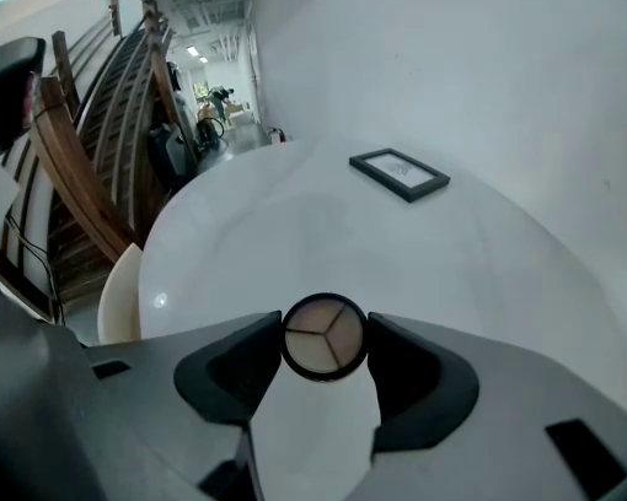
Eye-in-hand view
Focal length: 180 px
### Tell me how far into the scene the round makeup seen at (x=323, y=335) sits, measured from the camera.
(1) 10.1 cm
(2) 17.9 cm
(1)

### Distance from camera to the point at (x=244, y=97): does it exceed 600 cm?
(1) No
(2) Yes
(1)

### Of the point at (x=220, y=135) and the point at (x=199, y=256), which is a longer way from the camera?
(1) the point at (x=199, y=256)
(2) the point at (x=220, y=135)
(2)

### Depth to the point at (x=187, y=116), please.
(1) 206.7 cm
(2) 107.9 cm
(1)

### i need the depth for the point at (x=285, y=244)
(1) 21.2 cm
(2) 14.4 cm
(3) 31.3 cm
(1)

